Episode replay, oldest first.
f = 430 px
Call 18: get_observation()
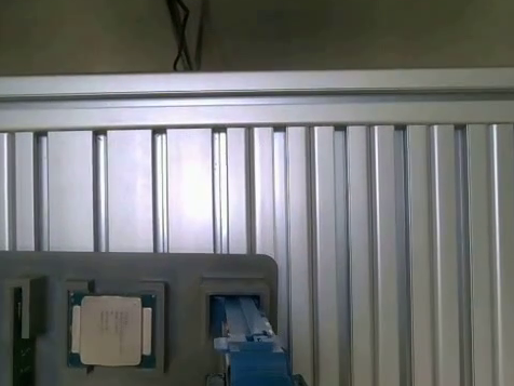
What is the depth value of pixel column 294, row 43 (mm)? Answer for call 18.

1154 mm

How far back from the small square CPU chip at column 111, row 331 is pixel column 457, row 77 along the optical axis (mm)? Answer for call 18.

54 mm

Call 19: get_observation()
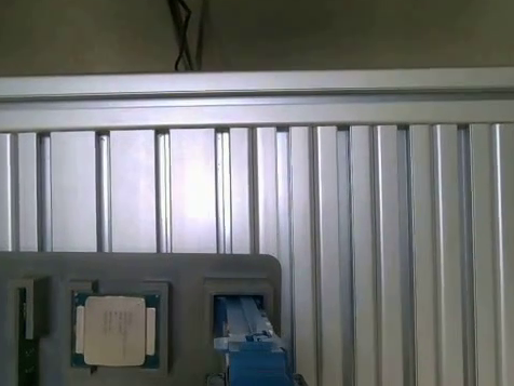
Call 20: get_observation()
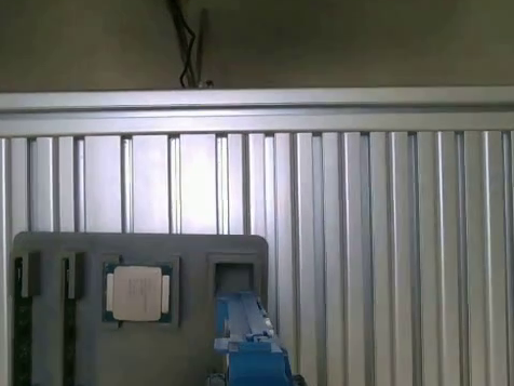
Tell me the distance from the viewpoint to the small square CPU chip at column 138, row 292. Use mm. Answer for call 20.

315 mm

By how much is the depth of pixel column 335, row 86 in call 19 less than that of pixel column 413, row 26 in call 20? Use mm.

978 mm

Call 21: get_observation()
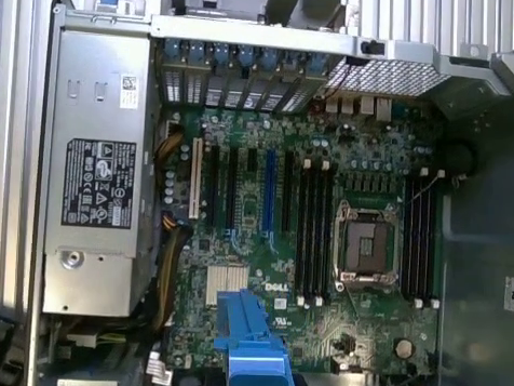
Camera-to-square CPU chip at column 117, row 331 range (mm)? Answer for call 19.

243 mm

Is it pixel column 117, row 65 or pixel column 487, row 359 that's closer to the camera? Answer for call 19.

Pixel column 487, row 359

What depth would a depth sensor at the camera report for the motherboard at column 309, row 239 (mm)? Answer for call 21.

478 mm

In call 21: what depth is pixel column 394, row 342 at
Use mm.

486 mm

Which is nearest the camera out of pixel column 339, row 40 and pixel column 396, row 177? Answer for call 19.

Pixel column 396, row 177

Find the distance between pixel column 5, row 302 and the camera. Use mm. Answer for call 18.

250 mm

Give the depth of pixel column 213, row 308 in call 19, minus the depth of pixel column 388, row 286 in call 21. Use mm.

-248 mm

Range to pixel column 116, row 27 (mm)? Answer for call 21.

314 mm

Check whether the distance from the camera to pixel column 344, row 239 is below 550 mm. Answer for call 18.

Yes

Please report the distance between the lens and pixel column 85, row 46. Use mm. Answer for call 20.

1194 mm

